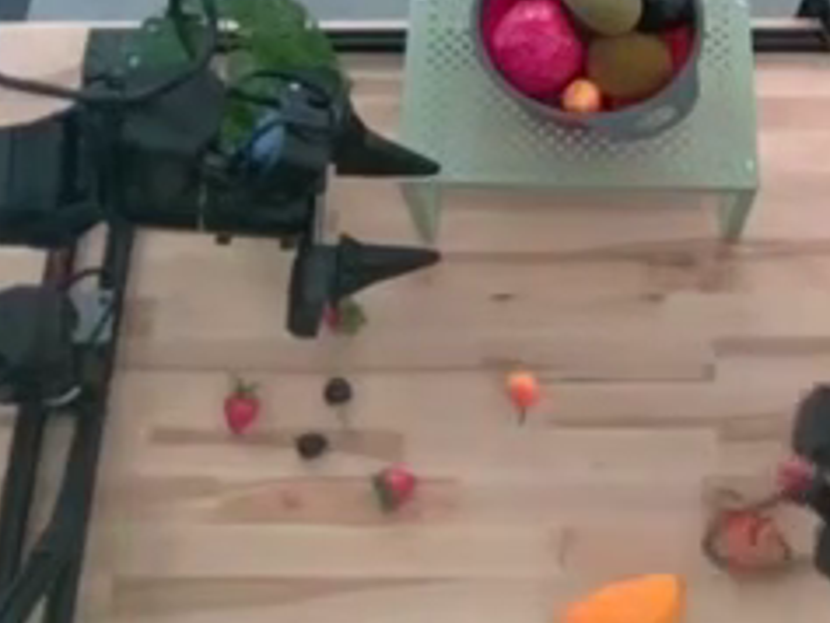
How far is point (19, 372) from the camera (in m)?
0.908
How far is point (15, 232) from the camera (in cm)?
67.1
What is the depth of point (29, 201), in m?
0.665
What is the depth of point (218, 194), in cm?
70.3
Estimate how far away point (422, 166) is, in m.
0.783
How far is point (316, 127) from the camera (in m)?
0.683
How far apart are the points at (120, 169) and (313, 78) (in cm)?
15.6
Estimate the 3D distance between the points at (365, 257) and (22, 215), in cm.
20.6
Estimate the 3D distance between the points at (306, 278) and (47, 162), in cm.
17.3
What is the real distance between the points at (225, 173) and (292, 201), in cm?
4.6
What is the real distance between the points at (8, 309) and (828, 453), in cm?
64.6
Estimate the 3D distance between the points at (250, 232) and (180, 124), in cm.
11.1
